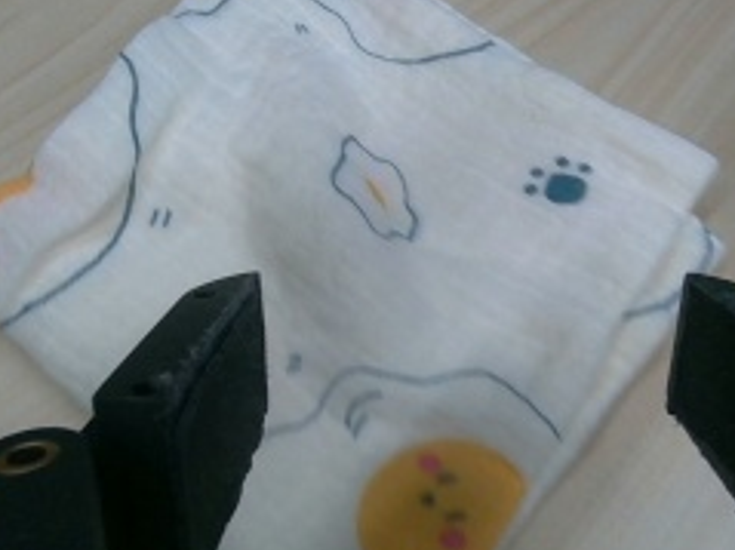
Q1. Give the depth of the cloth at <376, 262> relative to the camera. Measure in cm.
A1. It's 16.0 centimeters away.

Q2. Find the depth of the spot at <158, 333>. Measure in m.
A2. Roughly 0.082 meters from the viewpoint.

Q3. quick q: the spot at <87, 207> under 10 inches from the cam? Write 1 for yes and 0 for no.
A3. 1

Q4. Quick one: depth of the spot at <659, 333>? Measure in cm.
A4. 16.0 centimeters from the camera.

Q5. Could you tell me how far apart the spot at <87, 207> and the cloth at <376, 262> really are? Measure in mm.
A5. Just about 71 millimeters.

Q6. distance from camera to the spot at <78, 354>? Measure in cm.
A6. 15.7 centimeters or so.

